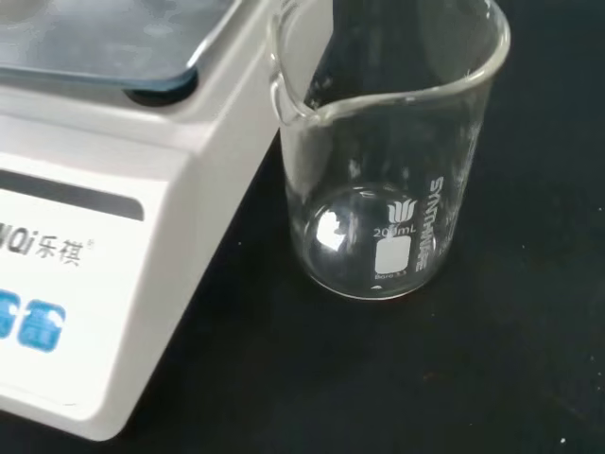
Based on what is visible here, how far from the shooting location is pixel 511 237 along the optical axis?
23.2cm

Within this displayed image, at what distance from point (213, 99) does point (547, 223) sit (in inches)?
5.57

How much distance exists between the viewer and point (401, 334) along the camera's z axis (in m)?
0.21

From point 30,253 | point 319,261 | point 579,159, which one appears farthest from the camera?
point 579,159

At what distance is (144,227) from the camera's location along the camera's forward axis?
17.0 cm

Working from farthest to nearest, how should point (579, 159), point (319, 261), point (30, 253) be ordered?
point (579, 159), point (319, 261), point (30, 253)

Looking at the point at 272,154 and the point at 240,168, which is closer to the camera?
the point at 240,168

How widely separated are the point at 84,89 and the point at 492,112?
0.601 ft

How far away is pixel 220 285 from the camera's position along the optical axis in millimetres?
222

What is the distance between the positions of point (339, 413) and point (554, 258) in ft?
0.34

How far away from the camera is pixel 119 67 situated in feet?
0.61

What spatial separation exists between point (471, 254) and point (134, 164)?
0.13 m

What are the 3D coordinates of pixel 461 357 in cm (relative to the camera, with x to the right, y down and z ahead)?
(5.4, 4.5, 20.1)

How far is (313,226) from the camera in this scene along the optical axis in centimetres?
19.4

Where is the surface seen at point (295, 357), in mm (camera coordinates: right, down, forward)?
(-3, 46, 203)

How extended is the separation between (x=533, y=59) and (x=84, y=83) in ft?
0.74

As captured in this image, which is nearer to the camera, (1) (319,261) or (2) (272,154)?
(1) (319,261)

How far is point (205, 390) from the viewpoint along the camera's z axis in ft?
0.65

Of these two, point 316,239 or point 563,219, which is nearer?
point 316,239

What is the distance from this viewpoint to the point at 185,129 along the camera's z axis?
0.19 metres

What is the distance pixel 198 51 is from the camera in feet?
0.63

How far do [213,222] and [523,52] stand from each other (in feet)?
0.65

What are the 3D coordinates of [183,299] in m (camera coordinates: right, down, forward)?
(-0.040, 0.024, 0.192)
